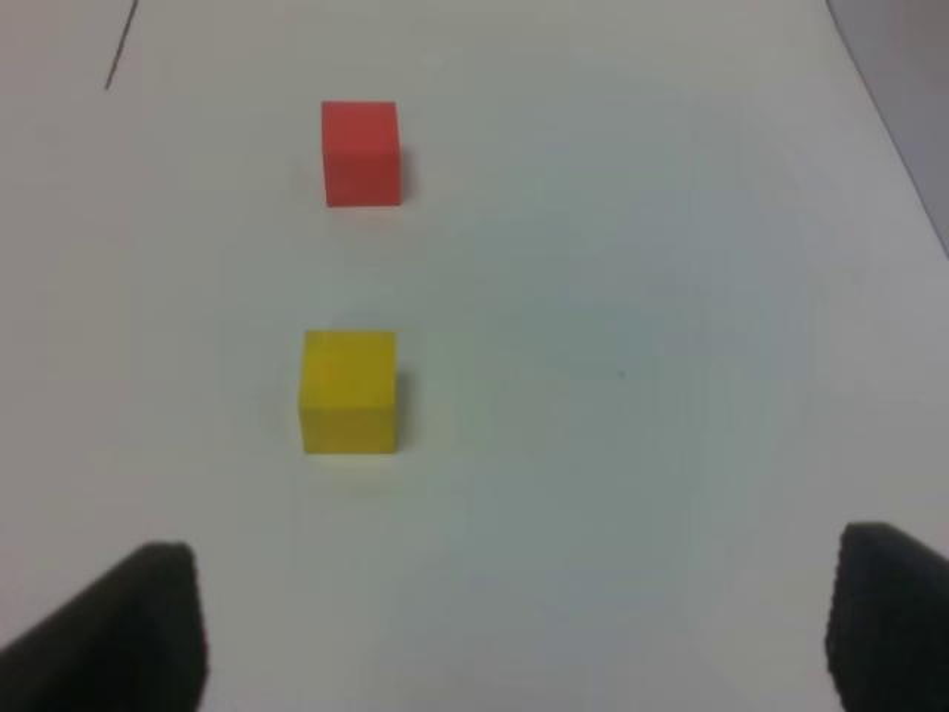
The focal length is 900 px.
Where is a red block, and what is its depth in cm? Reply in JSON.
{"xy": [362, 150], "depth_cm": 47.6}
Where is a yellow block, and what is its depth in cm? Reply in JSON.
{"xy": [350, 390], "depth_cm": 38.3}
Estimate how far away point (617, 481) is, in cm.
40.9
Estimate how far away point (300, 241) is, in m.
0.487
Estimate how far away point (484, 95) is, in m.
0.578
